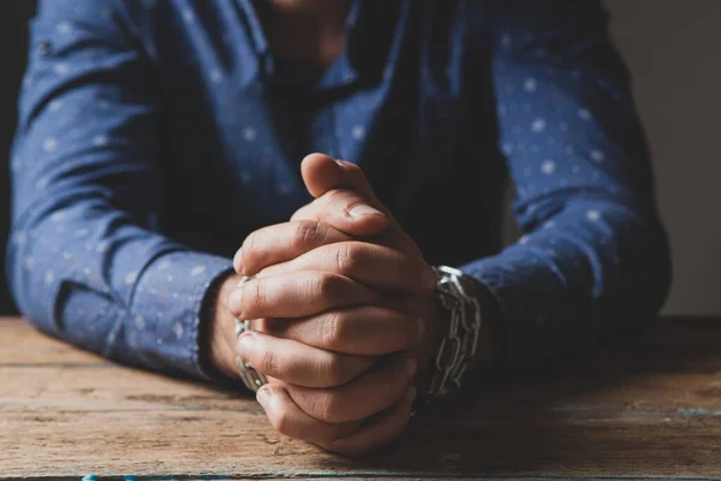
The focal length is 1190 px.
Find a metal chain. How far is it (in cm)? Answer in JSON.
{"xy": [457, 332], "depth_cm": 60.7}
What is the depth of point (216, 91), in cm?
81.7
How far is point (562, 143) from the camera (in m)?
0.779
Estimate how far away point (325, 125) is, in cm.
82.8
